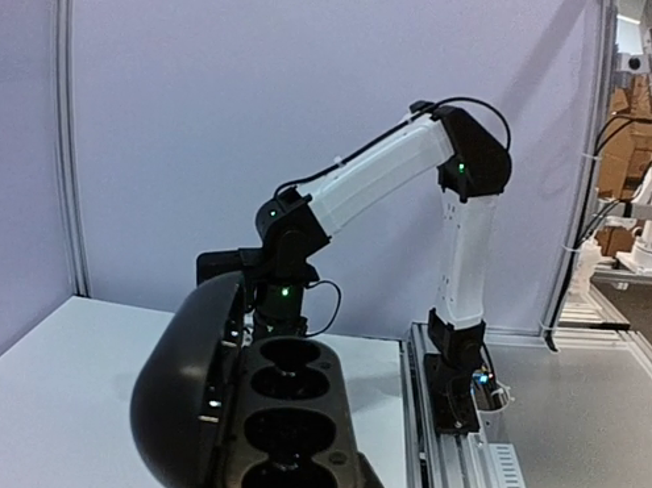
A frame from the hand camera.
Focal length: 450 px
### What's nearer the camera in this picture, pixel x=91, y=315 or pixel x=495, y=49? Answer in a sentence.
Of pixel x=91, y=315 and pixel x=495, y=49, the one in front from the camera's view is pixel x=495, y=49.

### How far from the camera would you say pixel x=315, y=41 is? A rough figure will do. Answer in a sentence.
In camera coordinates, pixel x=315, y=41 has a depth of 722mm.

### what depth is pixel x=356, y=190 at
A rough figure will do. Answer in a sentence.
From the viewpoint of this photo, pixel x=356, y=190 is 486mm away.

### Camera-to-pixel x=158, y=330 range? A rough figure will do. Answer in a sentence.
Pixel x=158, y=330 appears at a camera distance of 798mm.

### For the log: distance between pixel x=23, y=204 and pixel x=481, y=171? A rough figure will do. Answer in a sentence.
The distance of pixel x=23, y=204 from pixel x=481, y=171 is about 781mm.

